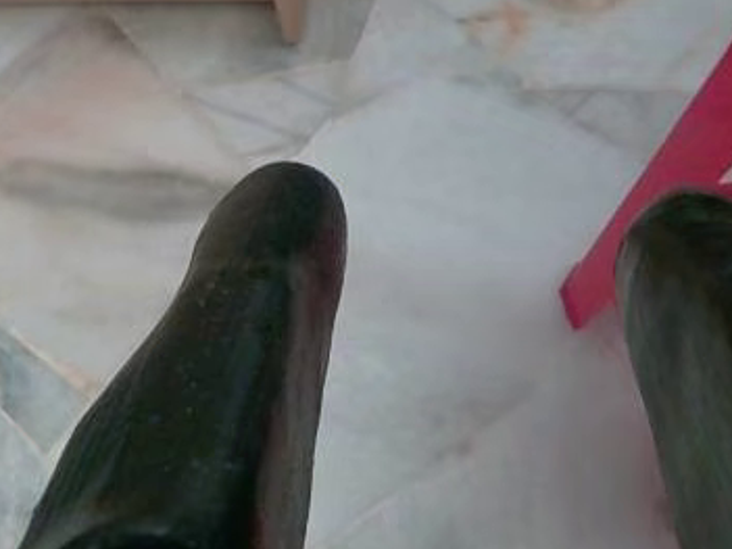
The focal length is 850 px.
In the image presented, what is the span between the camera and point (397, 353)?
0.706m

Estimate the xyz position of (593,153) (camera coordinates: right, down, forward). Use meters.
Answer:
(0.215, -0.113, 0.781)

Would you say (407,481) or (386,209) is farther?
(386,209)

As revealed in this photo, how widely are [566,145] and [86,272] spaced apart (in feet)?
1.476

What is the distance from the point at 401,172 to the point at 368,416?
23.1 centimetres

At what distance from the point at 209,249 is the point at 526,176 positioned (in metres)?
0.716

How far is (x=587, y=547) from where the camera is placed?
0.631 meters

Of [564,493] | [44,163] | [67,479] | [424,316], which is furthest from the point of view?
[44,163]

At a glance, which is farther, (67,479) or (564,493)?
(564,493)

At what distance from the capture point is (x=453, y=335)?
0.709 m

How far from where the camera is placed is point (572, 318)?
703mm

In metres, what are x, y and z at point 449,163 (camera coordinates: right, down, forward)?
(0.079, -0.103, 0.786)

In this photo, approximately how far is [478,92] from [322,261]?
761 mm

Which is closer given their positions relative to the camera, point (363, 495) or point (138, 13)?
point (363, 495)

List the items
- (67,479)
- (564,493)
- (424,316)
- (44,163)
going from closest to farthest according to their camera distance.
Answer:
(67,479) → (564,493) → (424,316) → (44,163)

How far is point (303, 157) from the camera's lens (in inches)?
31.38

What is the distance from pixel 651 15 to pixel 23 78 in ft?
2.125

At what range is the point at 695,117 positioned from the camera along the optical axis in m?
0.463

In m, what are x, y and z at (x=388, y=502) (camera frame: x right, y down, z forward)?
(0.019, 0.170, 0.657)

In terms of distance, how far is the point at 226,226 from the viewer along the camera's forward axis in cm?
8.8

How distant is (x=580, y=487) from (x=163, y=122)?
1.656 ft

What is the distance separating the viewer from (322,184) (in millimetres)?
102

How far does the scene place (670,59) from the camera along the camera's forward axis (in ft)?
2.704
